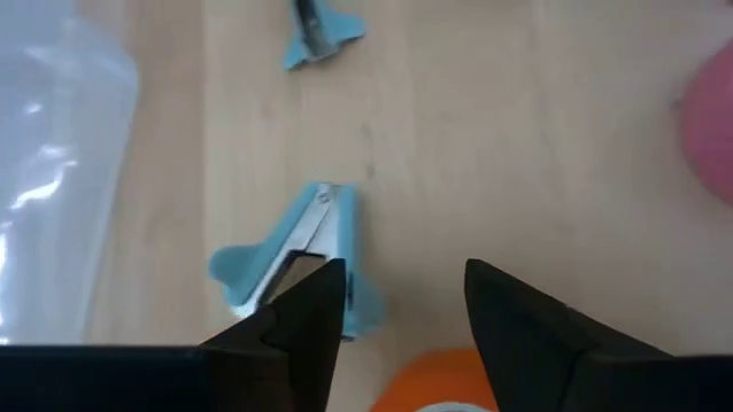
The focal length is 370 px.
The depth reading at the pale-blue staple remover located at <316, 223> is 0.129 metres.
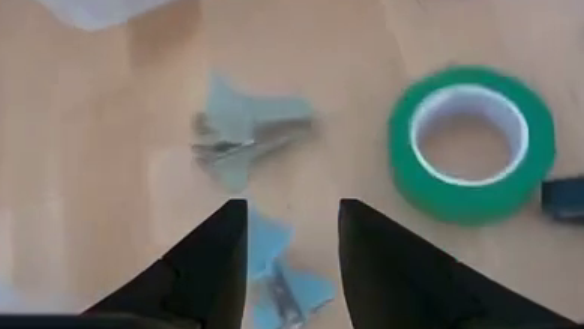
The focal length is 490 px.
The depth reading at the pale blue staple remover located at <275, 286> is 0.211 metres.
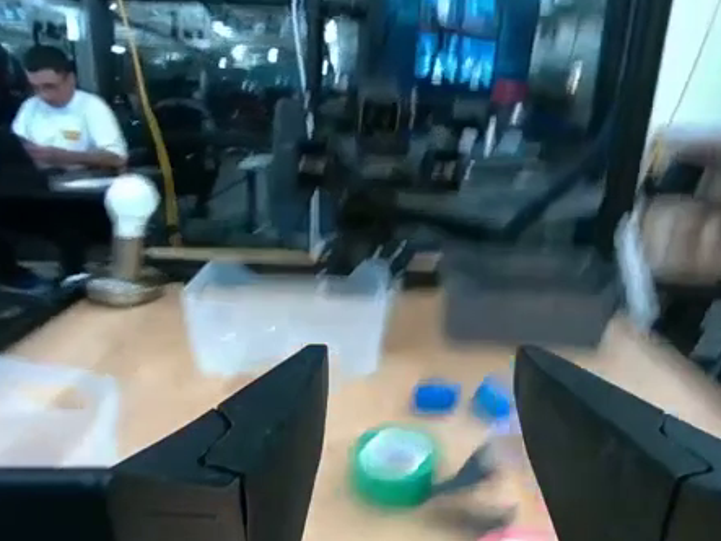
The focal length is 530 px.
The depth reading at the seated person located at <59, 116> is 2.267 metres.
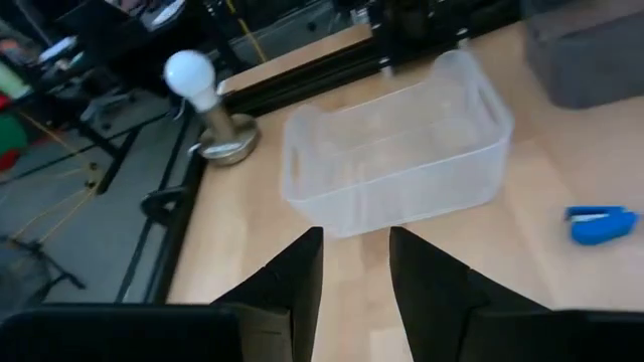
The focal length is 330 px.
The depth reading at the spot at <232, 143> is 0.484 metres.
